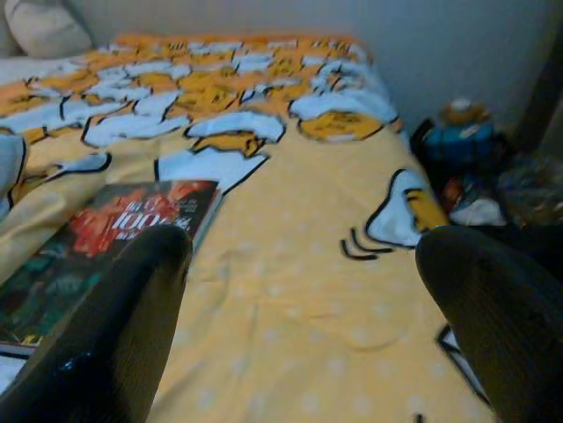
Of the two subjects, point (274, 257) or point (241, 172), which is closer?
point (274, 257)

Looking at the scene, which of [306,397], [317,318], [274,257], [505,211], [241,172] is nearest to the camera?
[306,397]

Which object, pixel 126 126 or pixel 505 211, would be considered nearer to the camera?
pixel 126 126

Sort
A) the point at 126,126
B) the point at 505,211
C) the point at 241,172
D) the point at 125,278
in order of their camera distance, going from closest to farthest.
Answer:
the point at 125,278, the point at 241,172, the point at 126,126, the point at 505,211

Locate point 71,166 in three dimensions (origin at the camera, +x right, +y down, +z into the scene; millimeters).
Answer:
(-244, -47, 412)

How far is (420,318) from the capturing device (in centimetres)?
25.8

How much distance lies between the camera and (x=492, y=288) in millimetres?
72

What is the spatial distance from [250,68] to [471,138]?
71.6 centimetres

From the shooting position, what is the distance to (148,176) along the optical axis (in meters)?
0.428

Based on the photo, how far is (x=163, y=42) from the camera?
1193mm

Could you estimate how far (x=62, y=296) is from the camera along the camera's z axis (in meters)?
0.276

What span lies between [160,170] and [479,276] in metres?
0.413

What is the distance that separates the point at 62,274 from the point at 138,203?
0.343 feet

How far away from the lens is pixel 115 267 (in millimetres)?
74

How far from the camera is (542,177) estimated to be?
35.47 inches

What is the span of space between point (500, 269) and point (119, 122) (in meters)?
0.648

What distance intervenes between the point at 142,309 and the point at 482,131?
1.245m

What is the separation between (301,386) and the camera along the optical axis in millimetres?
219

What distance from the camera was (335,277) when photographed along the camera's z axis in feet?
0.941

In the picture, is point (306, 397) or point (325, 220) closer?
point (306, 397)

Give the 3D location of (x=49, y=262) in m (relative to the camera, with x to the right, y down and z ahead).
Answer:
(-0.203, 0.048, 0.310)

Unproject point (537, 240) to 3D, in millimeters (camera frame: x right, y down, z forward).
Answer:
(600, 76, 823)

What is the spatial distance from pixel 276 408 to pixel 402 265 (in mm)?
154
